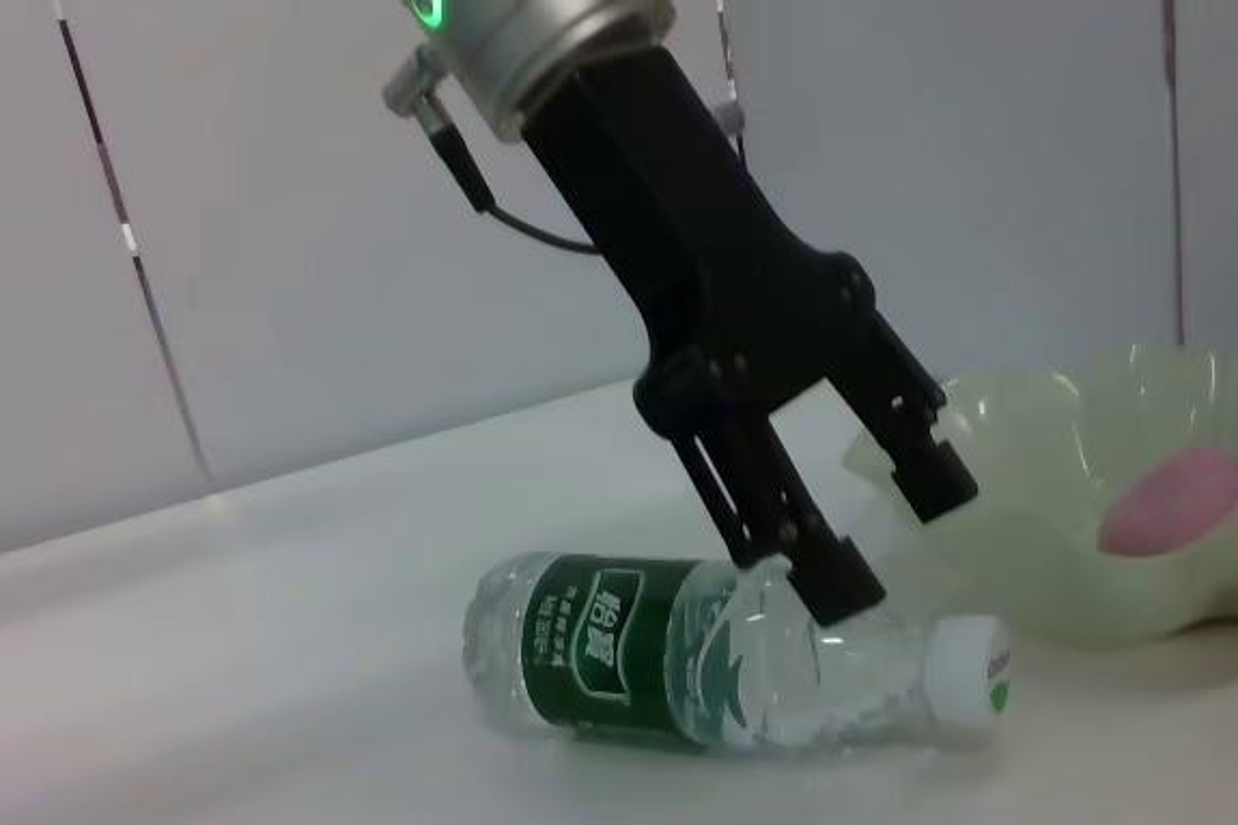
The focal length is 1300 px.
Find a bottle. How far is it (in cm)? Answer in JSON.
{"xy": [685, 651], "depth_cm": 40.2}
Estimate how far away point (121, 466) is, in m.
0.805
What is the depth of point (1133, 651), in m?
0.448
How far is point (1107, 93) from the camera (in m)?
0.607
